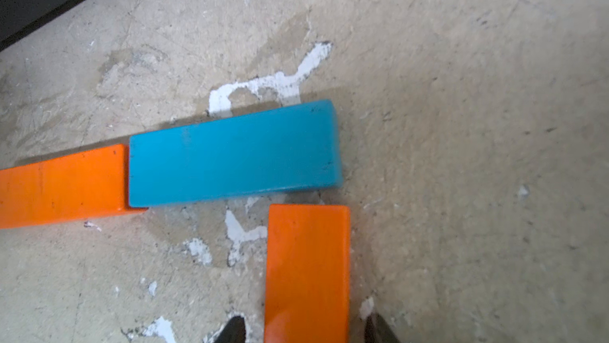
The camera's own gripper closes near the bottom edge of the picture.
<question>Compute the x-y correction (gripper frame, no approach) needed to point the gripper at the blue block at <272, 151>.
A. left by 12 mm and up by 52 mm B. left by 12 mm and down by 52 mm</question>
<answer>A</answer>
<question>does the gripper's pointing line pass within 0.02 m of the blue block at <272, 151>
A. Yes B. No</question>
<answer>B</answer>
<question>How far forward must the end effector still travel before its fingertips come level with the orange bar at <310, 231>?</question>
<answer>13 mm.</answer>
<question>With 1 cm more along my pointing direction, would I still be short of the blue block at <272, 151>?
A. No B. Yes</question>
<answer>B</answer>
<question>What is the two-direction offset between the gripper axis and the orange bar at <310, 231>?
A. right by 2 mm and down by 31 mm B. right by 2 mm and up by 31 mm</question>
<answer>B</answer>
